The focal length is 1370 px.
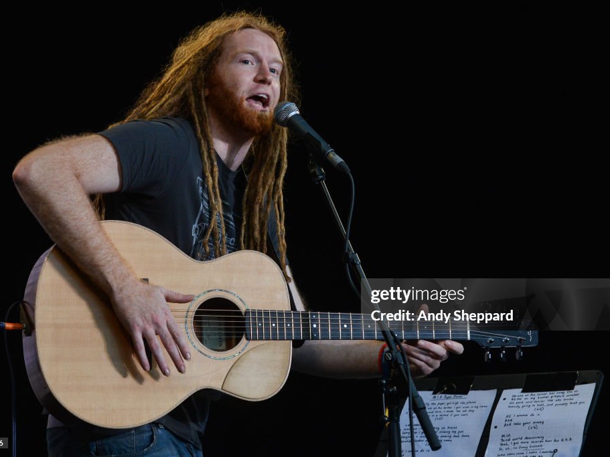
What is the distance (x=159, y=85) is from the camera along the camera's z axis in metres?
5.88

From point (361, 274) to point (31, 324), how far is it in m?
1.00

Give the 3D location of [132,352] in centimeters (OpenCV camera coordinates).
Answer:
(-51, 37, 401)

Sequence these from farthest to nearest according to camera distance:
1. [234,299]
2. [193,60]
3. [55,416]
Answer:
[193,60]
[234,299]
[55,416]

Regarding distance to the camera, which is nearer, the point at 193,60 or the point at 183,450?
the point at 183,450

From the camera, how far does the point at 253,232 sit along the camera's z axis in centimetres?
539

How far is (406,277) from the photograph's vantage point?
26.2ft

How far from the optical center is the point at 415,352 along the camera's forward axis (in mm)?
5062

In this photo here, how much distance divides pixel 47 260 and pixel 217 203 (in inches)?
44.6

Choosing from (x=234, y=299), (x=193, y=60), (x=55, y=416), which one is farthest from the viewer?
(x=193, y=60)

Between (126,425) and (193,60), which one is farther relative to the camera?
(193,60)

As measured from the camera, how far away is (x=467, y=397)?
5.01m

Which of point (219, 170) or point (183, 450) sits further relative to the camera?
point (219, 170)

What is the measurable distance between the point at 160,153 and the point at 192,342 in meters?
0.65

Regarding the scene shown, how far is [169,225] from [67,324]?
842 mm

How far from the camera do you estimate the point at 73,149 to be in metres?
4.07

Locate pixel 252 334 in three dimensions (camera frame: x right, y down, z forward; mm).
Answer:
(-176, 356, 4596)

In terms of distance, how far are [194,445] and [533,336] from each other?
1.55m

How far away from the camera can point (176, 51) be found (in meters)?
6.15

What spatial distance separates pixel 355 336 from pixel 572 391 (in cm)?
82

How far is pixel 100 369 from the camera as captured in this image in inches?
153

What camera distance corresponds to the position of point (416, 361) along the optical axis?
16.6 ft

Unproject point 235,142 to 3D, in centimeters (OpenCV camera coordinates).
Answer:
(-27, -34, 537)
